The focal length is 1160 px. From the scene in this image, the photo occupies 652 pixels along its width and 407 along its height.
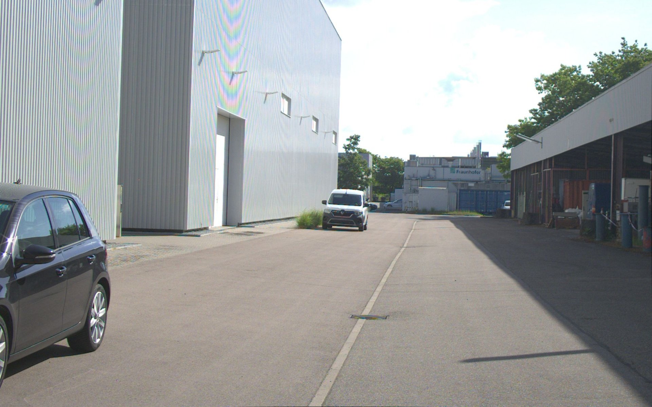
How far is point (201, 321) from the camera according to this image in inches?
543

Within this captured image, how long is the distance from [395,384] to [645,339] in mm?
3696

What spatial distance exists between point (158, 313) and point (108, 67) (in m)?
13.2

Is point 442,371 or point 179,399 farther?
point 442,371

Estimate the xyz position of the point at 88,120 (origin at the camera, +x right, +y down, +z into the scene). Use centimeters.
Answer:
(-509, -170, 2510)

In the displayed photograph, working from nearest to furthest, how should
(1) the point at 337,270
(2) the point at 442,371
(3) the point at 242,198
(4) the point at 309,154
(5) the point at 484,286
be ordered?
(2) the point at 442,371
(5) the point at 484,286
(1) the point at 337,270
(3) the point at 242,198
(4) the point at 309,154

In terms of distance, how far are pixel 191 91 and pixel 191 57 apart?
106 cm

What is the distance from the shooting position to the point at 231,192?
46.0 metres

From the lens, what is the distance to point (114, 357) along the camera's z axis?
1066cm

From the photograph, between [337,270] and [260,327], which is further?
[337,270]

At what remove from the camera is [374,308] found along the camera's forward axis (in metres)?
16.7

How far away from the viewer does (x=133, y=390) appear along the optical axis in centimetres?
901

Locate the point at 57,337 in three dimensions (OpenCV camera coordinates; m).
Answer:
(-2.47, 1.28, 10.82)

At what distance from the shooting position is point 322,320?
14.9 metres

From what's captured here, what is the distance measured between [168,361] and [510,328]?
4.79 m

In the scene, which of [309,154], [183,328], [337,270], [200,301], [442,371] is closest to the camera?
[442,371]

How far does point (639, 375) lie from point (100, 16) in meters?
18.4

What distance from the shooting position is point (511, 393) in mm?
9219

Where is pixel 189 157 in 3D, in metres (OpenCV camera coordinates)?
(-4.25, -1.32, 36.94)

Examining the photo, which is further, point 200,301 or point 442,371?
point 200,301

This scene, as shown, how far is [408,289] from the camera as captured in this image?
1982 centimetres

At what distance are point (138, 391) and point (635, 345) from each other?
17.7 ft

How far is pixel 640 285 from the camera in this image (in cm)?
2018
